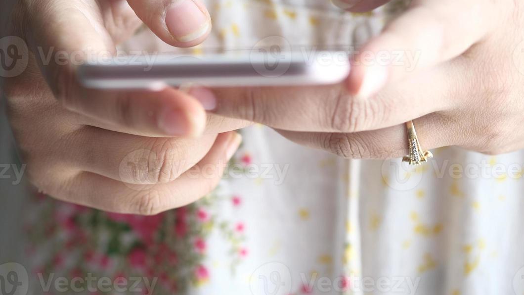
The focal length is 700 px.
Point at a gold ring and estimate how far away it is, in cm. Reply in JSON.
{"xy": [414, 147], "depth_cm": 22.2}
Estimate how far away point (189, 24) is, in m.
0.219
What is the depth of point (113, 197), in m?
0.257
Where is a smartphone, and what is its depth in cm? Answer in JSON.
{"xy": [217, 70], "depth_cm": 16.9}
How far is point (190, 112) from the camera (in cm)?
18.0
